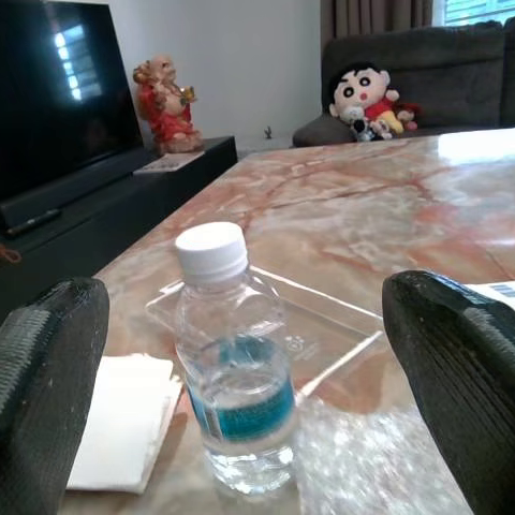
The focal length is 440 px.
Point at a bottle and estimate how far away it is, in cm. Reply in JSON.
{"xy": [231, 335], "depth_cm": 19.9}
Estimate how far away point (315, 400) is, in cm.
25.6
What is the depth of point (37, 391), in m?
0.061
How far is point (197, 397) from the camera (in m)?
0.206
